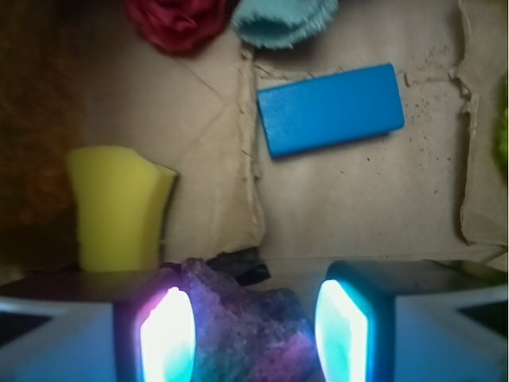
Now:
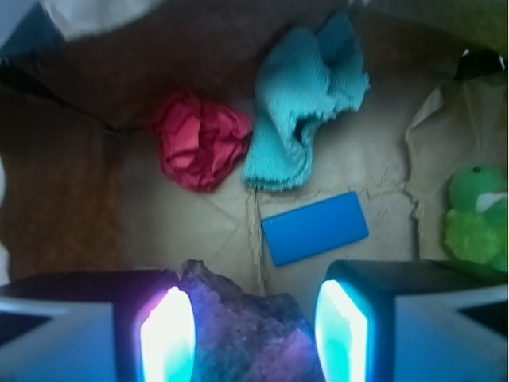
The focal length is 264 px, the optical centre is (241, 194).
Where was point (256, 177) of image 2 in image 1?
[255, 16]
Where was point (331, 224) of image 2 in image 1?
[354, 103]
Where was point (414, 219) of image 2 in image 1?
[464, 115]
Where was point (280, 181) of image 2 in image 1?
[289, 27]
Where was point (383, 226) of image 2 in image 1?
[421, 123]
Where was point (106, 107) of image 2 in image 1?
out of view
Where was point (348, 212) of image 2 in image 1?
[380, 89]
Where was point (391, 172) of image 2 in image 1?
[438, 53]
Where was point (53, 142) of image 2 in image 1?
out of view
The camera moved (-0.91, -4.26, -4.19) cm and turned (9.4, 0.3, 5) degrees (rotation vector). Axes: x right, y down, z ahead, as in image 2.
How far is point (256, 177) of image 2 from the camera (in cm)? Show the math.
Match in image 1: (255, 16)
Lens distortion: too large to triangulate
Estimated depth: about 15.4 cm
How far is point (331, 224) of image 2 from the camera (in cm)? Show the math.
Match in image 1: (354, 103)
Lens distortion: small
Without the rotation = (354, 103) rotated by (-9.4, -0.3, -5) degrees = (341, 141)
Parallax in y = 141 - 224 = -83 px
Pixels from centre = 141 - 194 = -53 px
Depth = (focal length * move down - pixels from centre * move ahead) / parallax = (264 * (-4.26) - (-53) * (-4.19)) / (-83) = (-1124.64 - 222.07) / (-83) = -1346.71 / (-83) = 16.2 cm
